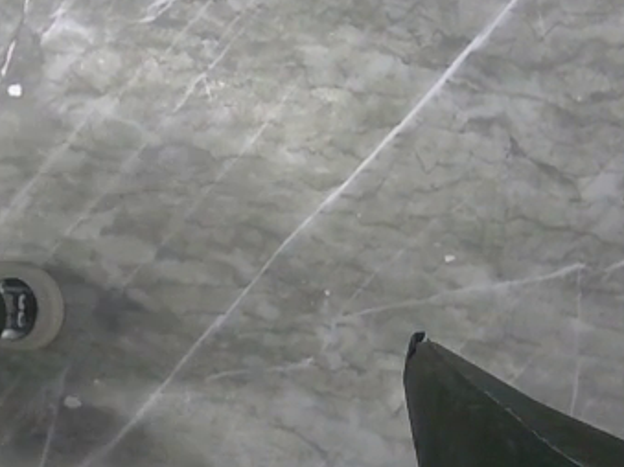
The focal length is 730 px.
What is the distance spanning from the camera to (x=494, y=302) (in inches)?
11.02

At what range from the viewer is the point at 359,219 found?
0.289 metres

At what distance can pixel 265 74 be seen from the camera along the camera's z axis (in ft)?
0.972

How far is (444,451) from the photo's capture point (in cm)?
12.6

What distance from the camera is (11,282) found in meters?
0.291

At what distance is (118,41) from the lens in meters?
0.307

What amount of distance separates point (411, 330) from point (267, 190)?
79mm

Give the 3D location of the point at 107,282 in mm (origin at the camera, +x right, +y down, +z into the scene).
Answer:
(-89, 21, 306)

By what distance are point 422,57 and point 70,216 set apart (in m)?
0.160

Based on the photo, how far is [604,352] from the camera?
0.273 metres

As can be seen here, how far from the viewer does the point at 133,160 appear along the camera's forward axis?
1.001ft

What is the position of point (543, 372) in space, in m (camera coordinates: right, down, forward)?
(0.085, 0.052, 0.276)

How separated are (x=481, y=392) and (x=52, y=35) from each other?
269 mm

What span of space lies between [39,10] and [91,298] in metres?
0.131

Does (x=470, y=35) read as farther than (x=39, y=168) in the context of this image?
No

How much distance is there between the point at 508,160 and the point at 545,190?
1.7cm

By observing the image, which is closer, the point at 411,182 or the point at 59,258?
the point at 411,182

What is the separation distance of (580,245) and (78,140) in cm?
20.7

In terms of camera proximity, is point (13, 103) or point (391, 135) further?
point (13, 103)

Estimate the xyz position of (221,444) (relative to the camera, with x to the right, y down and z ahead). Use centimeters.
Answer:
(-3.8, 8.8, 29.6)

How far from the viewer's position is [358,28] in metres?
0.291
